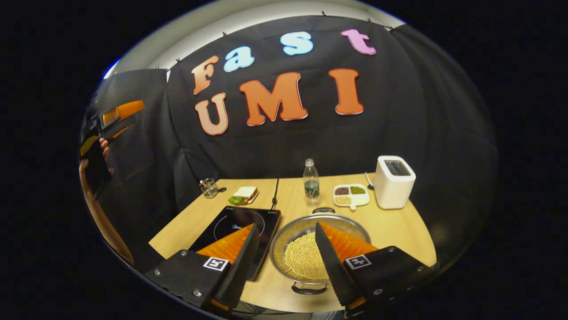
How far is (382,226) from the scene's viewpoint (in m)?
0.352

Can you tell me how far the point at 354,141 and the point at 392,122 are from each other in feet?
0.914

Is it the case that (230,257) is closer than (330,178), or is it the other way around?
(230,257)

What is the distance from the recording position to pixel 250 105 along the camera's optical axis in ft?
2.198

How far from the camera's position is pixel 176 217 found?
1.611 ft

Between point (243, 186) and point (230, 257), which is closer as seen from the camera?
point (230, 257)

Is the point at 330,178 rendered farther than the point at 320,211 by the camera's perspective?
Yes

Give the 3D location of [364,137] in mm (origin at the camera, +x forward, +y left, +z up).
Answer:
(686, -443, 165)

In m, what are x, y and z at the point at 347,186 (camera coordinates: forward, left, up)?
(0.625, -0.298, -0.127)

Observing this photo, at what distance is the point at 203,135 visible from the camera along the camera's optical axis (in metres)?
0.773

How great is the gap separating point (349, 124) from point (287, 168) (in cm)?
45.9

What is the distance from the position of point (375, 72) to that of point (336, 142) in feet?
1.724

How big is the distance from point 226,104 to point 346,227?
2.714 feet

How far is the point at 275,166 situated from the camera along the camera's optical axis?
850 mm

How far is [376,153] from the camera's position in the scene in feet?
2.363

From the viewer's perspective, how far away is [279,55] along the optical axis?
523 millimetres

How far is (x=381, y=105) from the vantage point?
0.578 m

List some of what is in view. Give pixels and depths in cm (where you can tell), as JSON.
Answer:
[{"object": "white toaster", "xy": [394, 181], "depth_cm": 37.1}, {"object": "small water bottle", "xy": [311, 182]}, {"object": "sandwich", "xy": [243, 194], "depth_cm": 61.8}, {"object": "pot", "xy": [306, 255], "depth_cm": 30.8}, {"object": "whole wooden table", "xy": [413, 235]}, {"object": "induction cooktop", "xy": [235, 222], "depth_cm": 42.9}]
